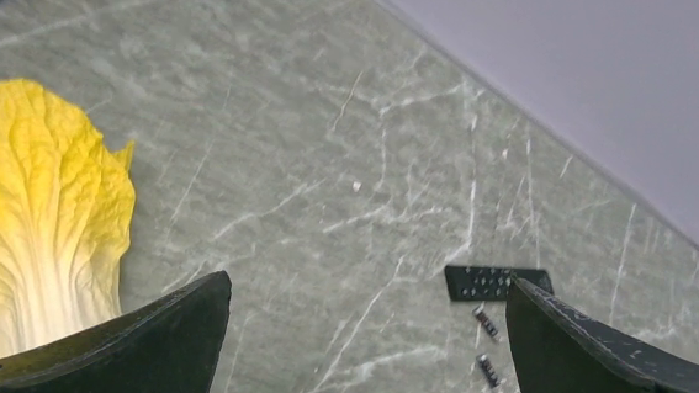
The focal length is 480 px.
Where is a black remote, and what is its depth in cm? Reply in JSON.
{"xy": [471, 282], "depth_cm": 50.7}
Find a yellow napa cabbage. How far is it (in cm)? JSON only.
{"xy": [63, 192], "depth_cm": 26.6}
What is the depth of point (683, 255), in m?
0.807
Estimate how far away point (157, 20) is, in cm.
44.6
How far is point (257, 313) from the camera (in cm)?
38.9
